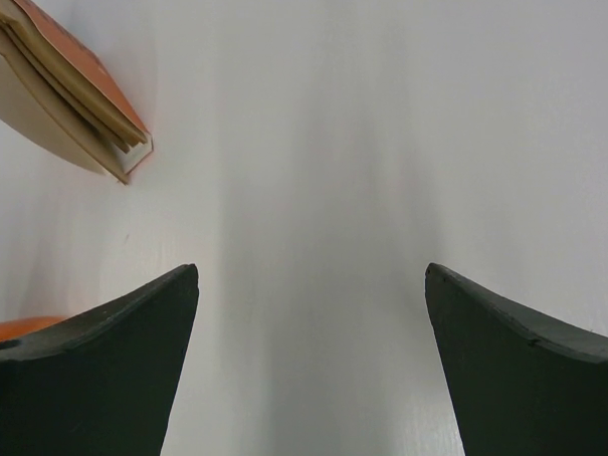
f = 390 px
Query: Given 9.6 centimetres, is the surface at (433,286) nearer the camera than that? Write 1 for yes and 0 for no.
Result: 0
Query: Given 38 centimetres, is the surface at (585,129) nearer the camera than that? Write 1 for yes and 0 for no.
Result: 1
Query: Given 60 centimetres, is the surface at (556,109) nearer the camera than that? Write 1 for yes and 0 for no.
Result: 1
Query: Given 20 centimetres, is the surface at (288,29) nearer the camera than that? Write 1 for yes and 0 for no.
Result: 0
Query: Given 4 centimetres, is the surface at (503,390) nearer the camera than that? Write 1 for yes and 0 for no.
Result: 0
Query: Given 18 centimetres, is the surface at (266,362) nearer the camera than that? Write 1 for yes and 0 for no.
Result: 0
